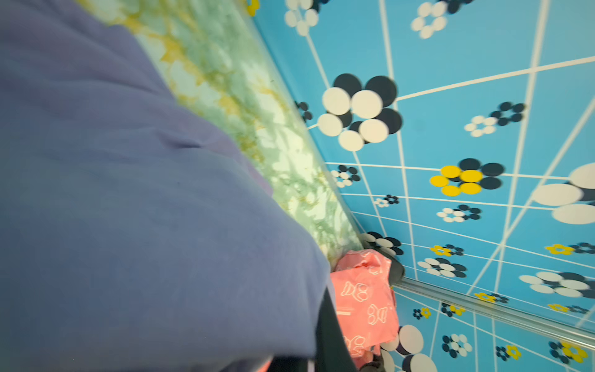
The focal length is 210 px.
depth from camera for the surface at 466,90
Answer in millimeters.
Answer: 303 mm, roughly.
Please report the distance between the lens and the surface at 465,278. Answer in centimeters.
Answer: It's 65.3 cm away.
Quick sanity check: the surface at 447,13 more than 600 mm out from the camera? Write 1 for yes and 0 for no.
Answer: 0
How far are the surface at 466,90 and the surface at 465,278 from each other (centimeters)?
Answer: Roughly 60.7 cm.
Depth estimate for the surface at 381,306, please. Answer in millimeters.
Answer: Estimated at 517 mm.
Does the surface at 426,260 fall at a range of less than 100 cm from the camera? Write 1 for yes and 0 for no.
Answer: 1
